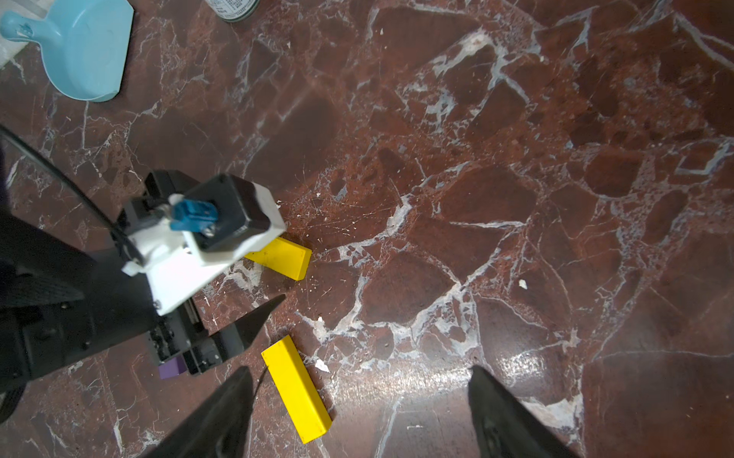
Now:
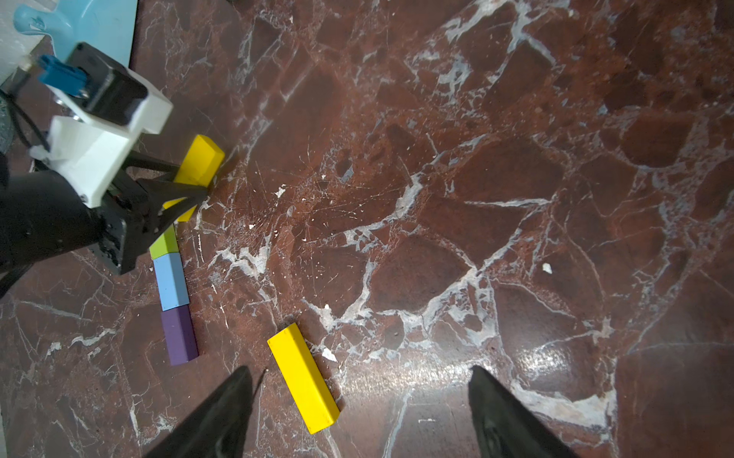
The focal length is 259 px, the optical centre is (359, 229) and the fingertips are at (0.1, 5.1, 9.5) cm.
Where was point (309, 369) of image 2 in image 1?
[302, 380]
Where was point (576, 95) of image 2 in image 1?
[547, 130]
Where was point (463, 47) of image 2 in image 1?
[449, 82]
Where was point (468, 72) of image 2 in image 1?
[453, 105]
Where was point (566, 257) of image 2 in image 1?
[539, 274]
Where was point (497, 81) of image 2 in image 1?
[479, 115]
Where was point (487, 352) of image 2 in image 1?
[470, 361]
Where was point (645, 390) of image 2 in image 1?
[607, 393]
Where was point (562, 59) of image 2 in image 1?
[534, 98]
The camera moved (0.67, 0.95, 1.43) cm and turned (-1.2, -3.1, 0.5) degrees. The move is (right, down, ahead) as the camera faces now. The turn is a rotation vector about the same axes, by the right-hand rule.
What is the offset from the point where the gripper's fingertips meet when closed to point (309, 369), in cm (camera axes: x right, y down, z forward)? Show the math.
In image 1: (302, 380)
Lens distortion: small
With the camera's turn undone = (302, 380) rotated by (1.2, 3.1, -0.5) degrees = (318, 372)
Shift in x = 318 − 309 = 9 px, too small to triangulate
Estimated depth ≈ 24.4 cm
Right of the camera ≈ -4.8 cm
Down from the camera ≈ 12.4 cm
Offset = (right, down, depth) − fingertips = (-4.8, 12.4, 24.4) − (0.1, 5.1, 9.5) = (-4.9, 7.3, 14.9) cm
If I closed now, would that point be between the fingertips? no
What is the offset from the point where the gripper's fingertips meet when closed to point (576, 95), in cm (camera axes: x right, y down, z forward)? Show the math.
In image 1: (547, 130)
Lens distortion: small
With the camera's turn undone = (547, 130) rotated by (1.2, 3.1, -0.5) degrees = (570, 118)
Shift in y = 118 − 95 = 23 px
Pixels from centre = 118 − 229 = -111 px
Depth = (focal length × move down − pixels from centre × move ahead) / shift = (259 × 0.95 − (-111) × 1.43) / 23 = (246.05 − (-158.73)) / 23 = 404.78 / 23 = 17.6 cm
Right of the camera ≈ 14.8 cm
Down from the camera ≈ -8.5 cm
Offset = (right, down, depth) − fingertips = (14.8, -8.5, 17.6) − (0.1, 5.1, 9.5) = (14.7, -13.6, 8.1) cm
If I closed now, would that point be between the fingertips? no
